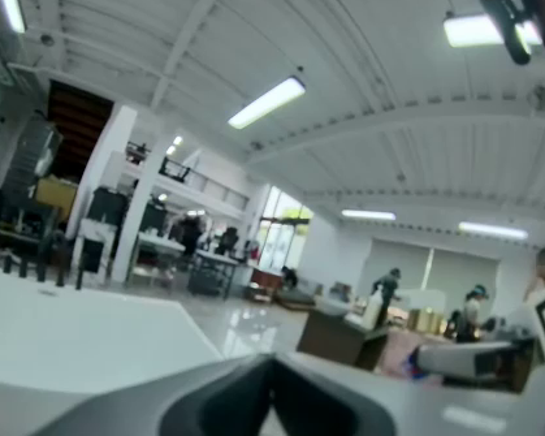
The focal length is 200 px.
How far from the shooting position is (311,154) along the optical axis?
3331mm

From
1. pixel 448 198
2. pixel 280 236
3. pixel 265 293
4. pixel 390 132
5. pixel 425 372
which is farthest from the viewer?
pixel 280 236

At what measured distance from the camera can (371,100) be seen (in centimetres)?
187.5

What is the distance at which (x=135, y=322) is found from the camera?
0.709 metres

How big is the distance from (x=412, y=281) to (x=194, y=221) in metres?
5.686

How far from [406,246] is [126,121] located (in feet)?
23.792

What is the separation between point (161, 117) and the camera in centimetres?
283.4

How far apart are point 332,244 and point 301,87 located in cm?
492.1

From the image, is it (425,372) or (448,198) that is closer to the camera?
(425,372)

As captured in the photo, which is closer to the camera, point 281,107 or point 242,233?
point 281,107

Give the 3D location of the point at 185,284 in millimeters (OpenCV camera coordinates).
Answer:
(-1649, 1205, 3337)

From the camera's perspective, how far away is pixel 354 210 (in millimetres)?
4339

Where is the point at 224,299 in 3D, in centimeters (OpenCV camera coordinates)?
(-90.2, 150.3, 334.8)

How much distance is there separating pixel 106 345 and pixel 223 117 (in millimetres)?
3247

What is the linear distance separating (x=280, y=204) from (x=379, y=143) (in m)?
4.394

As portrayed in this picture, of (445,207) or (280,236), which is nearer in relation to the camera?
(445,207)

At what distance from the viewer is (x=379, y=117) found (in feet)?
6.386

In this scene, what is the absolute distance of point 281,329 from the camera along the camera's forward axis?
9.033 ft

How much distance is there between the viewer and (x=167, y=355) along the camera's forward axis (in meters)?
0.554

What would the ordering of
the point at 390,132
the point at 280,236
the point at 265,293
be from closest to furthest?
the point at 390,132 → the point at 265,293 → the point at 280,236

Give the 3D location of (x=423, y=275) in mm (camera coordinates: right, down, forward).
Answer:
(3936, 1322, 4215)

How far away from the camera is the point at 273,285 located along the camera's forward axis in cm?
415.5

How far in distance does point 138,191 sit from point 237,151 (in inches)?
75.88
